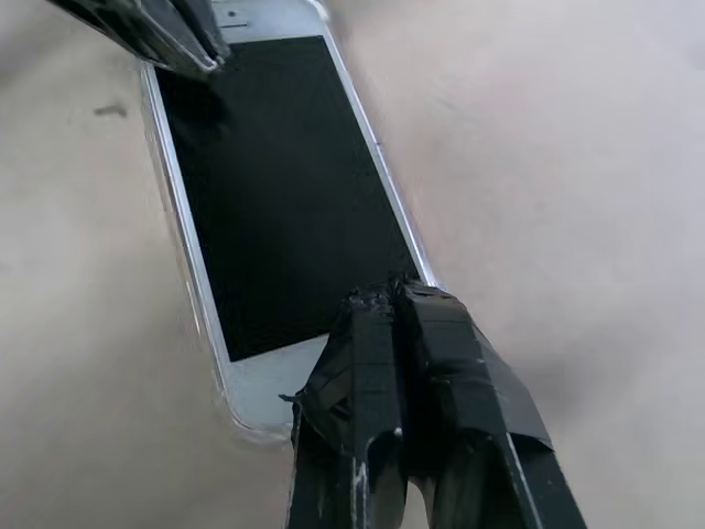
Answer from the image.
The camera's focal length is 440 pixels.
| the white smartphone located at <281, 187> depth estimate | 11.1 cm. |
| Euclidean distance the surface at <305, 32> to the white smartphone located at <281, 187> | 5.3 cm. |
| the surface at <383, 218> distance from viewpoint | 11.4 cm. |
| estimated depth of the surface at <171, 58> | 10.9 cm. |
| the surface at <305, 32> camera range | 12.9 cm. |
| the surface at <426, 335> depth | 6.7 cm. |
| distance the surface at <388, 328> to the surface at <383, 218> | 4.8 cm. |
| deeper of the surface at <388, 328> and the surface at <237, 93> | The surface at <237, 93>. |
